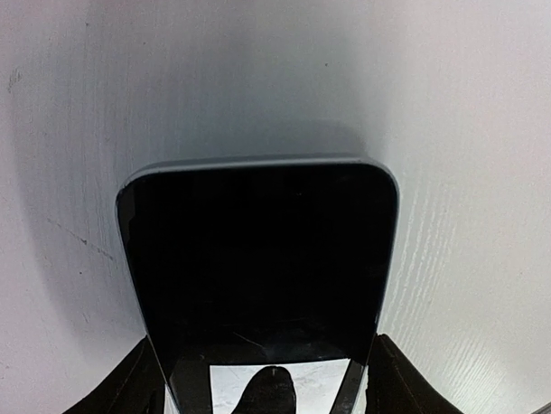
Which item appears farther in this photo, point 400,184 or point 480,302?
point 480,302

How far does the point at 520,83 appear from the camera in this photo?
0.271 feet

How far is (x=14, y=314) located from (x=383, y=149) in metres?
0.153

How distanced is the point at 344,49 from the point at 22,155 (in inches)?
4.01

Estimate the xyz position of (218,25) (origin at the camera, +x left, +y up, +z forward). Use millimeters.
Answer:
(15, 47, 69)

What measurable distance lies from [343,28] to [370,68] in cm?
1.3

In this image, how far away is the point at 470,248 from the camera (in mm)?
101

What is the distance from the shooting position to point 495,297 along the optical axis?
0.373ft

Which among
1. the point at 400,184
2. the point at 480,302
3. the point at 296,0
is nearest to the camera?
the point at 296,0

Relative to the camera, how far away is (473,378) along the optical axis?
0.136m

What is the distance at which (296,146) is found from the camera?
0.082 metres

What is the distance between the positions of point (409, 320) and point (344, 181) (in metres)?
0.075

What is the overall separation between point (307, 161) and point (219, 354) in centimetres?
6.1

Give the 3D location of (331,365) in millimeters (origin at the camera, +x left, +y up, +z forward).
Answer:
(-18, -50, 88)

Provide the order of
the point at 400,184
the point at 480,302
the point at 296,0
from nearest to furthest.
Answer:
1. the point at 296,0
2. the point at 400,184
3. the point at 480,302

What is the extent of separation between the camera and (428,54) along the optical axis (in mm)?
77

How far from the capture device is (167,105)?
0.075 meters

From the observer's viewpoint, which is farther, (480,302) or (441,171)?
(480,302)

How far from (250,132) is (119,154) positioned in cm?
3.7

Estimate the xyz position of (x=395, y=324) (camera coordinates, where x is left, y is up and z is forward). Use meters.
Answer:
(-0.047, -0.046, 0.108)

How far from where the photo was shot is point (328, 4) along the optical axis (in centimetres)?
7.0

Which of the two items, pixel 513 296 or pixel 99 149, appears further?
pixel 513 296

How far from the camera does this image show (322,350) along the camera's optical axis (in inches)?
3.37
